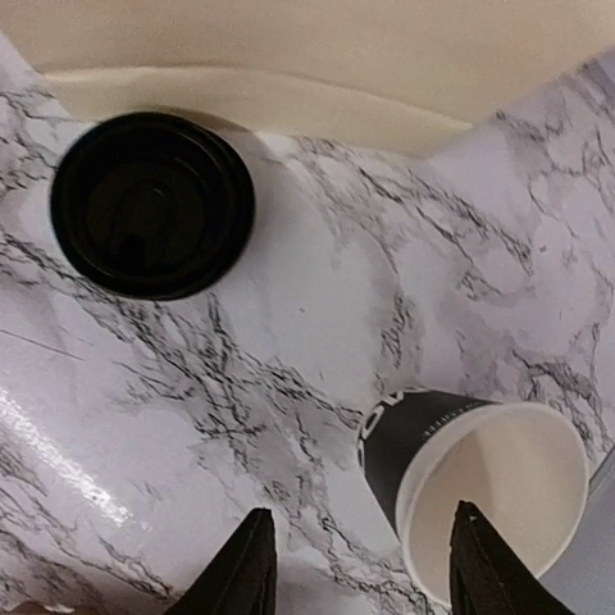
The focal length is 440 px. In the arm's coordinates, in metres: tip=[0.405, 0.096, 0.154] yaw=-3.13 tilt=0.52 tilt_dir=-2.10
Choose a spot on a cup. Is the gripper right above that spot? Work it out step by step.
Cup: pixel (436, 449)
Where the gripper would land: (282, 397)
Gap right in the image ~ 0.041 m
Gap up in the image ~ 0.000 m
Image right, in the arm's axes = (cos(yaw), sin(yaw)) = (cos(-3.13), sin(-3.13)) = (-1.000, -0.012)
Image up, in the arm's axes = (-sin(yaw), cos(yaw)) = (0.012, -1.000)
Move = gap right * image right + gap up * image up = 0.041 * (-1.000, -0.012) + 0.000 * (0.012, -1.000) = (-0.041, 0.000) m
Target = tip + move = (0.405, 0.096) + (-0.041, 0.000) = (0.364, 0.096) m
Length of the move = sqrt((-0.041)**2 + 0.000**2) = 0.041 m
Lined up (within 0.02 m)? 0.041 >= 0.02, so no
